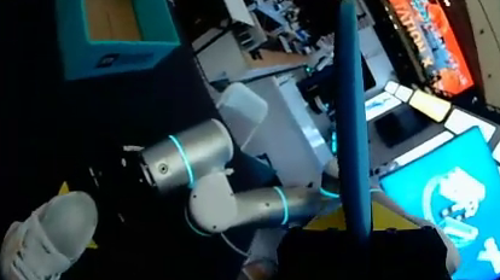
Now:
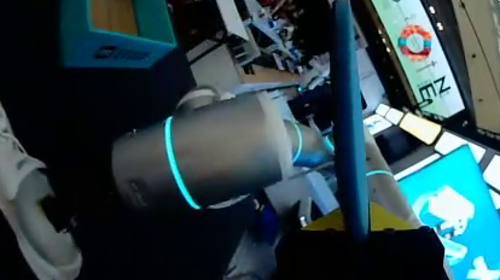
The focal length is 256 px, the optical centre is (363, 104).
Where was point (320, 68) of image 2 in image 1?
[328, 48]
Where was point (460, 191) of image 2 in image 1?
[471, 172]
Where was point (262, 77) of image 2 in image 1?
[270, 61]
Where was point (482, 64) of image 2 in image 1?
[490, 40]
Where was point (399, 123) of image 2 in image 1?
[408, 101]
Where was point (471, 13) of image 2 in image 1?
out of view
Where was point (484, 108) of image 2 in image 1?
[494, 84]
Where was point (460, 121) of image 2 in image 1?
[470, 97]
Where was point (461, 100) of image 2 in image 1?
[470, 76]
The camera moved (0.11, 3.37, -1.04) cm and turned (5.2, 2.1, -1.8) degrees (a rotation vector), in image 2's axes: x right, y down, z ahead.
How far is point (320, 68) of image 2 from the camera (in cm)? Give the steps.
Same point in image 1: (328, 48)
Lens distortion: small
With the camera's turn undone = (328, 48) rotated by (-5.2, -2.1, 1.8) degrees = (320, 70)
Parallax in y = 70 - 68 = 2 px, too small to triangulate
Estimated depth: about 482.9 cm
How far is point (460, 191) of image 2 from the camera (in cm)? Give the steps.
Same point in image 1: (471, 172)
Lens distortion: too large to triangulate
Estimated depth: about 131.4 cm
